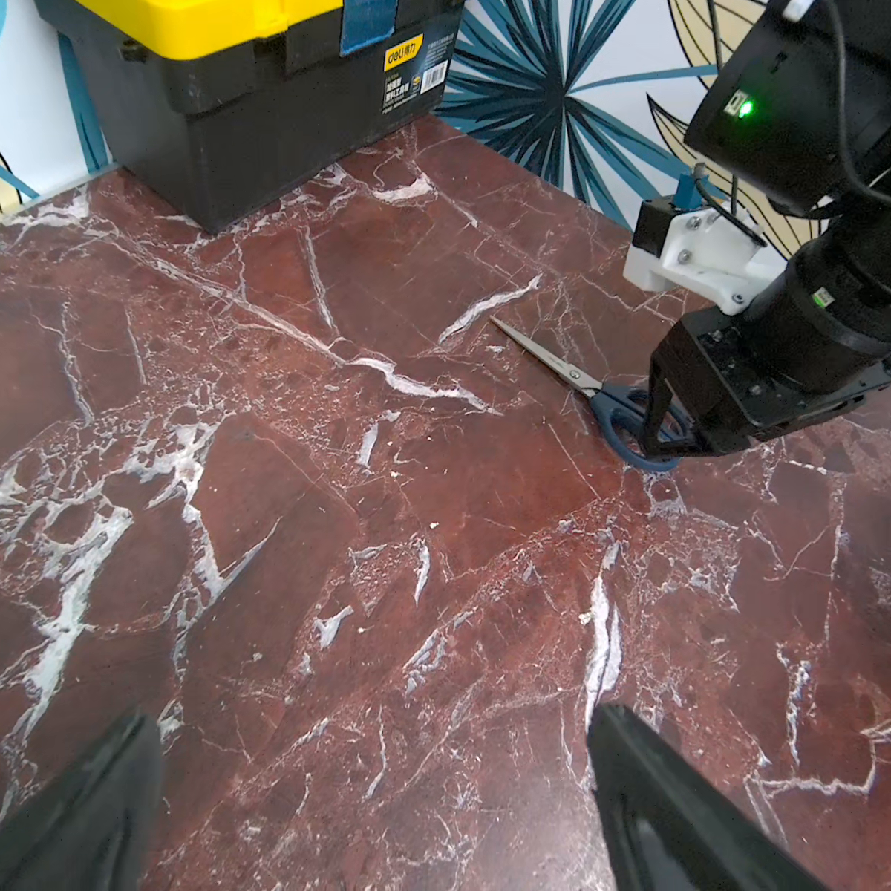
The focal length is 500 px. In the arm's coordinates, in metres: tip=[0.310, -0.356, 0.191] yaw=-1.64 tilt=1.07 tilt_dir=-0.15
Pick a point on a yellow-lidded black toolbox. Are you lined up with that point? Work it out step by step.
Yellow-lidded black toolbox: at (237, 90)
Spot straight below the gripper: (327, 771)
Gap right in the image ≈ -0.081 m
Gap up in the image ≈ 0.358 m
Image right, in the arm's axes = (cos(yaw), sin(yaw)) = (cos(-1.64), sin(-1.64)) = (-0.069, -0.998)
Image up, in the arm's axes = (-sin(yaw), cos(yaw)) = (0.998, -0.069)
Move = gap right × image right + gap up × image up = -0.081 × (-0.069, -0.998) + 0.358 × (0.998, -0.069) = (0.363, 0.056) m
New position = tip + move = (0.310, -0.356) + (0.363, 0.056) = (0.673, -0.300) m
Distance to move = √(0.363² + 0.056²) = 0.367 m
Lined up (within 0.02 m)? 0.367 ≥ 0.02, so no
